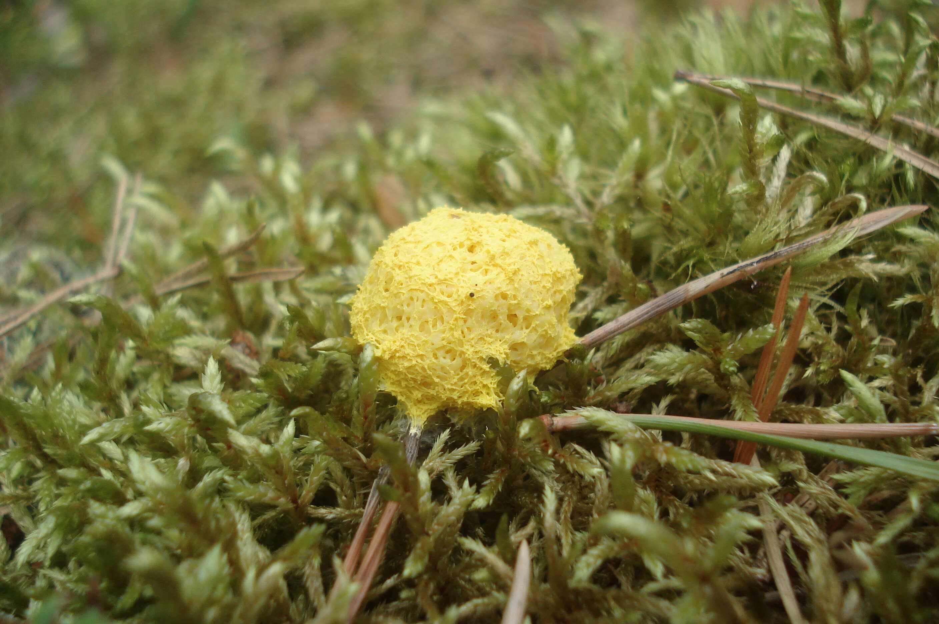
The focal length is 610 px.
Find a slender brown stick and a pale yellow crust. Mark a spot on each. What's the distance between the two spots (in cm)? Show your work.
Slender brown stick: pixel (744, 270), depth: about 6.3 cm
Pale yellow crust: pixel (463, 307), depth: about 5.7 cm
Gap across the image: about 2.9 cm
Depth gap = 6.3 - 5.7 = 0.6 cm
Straight-line distance = sqrt(gap across the image^2 + depth gap^2) = sqrt(2.9^2 + 0.6^2) = 3.0 cm
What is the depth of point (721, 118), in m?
0.08
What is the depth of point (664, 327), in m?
0.07
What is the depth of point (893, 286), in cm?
6.8
